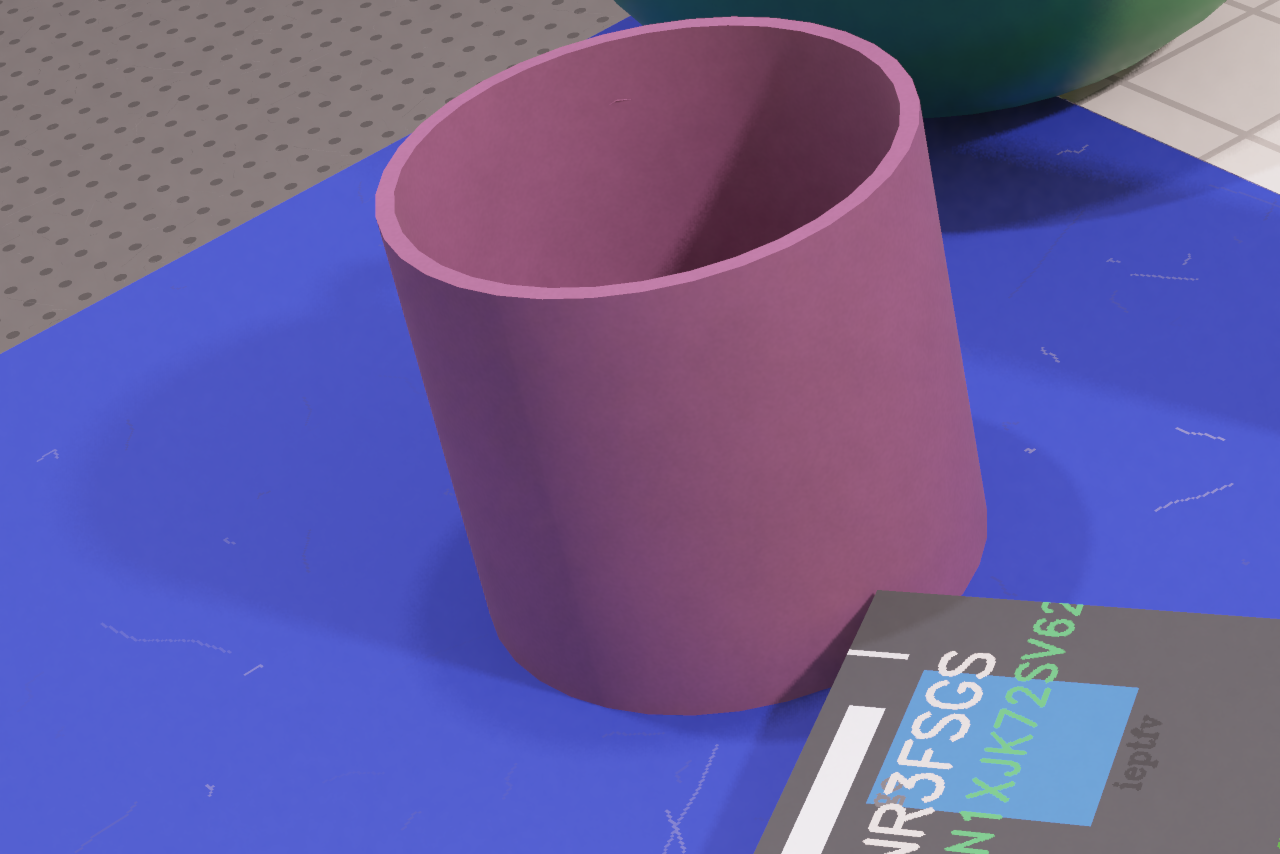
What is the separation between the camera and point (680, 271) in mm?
513

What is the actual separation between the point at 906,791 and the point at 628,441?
0.07 m

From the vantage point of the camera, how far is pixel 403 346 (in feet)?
1.88

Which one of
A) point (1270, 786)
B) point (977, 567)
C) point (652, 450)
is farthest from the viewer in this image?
point (977, 567)

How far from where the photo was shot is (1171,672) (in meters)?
0.43

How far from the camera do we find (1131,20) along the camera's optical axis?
55.8cm

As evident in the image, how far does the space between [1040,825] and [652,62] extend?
0.15 metres

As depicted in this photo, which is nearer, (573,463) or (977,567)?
(573,463)

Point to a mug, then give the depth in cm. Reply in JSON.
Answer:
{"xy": [703, 401], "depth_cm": 42.9}

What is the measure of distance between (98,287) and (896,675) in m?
1.88

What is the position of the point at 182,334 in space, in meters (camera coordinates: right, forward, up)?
(-0.093, 0.596, 0.019)

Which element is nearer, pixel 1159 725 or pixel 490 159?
pixel 1159 725

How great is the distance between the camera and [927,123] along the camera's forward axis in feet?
1.99

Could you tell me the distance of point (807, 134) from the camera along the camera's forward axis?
19.24 inches

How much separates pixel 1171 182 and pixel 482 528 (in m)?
0.18

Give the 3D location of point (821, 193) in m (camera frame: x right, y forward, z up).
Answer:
(0.031, 0.495, 0.040)

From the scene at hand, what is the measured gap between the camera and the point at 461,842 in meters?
0.45

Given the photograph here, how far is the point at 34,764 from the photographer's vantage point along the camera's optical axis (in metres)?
0.49
